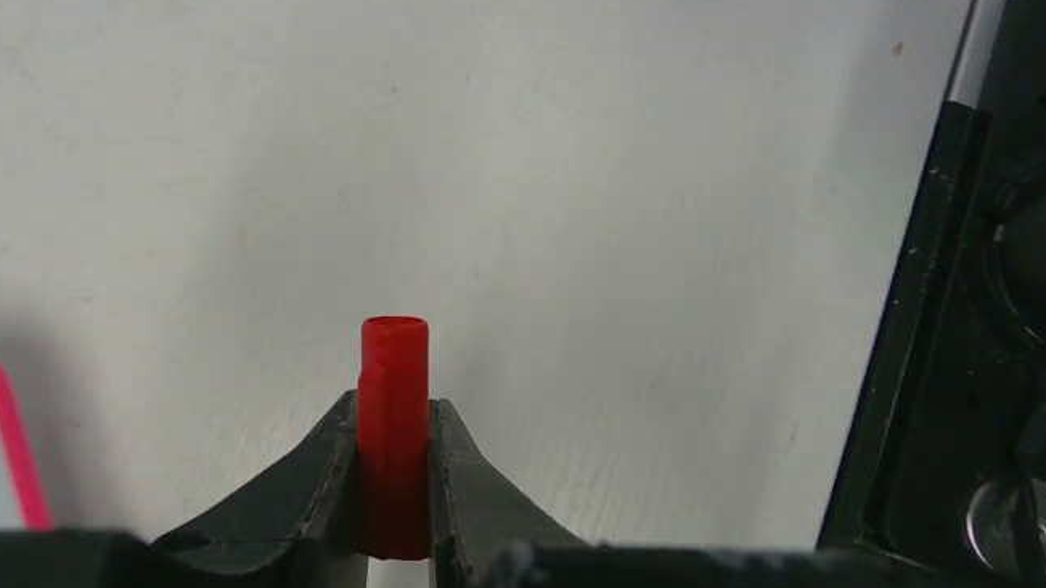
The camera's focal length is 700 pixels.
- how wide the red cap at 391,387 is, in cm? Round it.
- 1 cm.
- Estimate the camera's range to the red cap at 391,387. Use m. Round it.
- 0.11 m.
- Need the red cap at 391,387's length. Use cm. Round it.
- 4 cm.
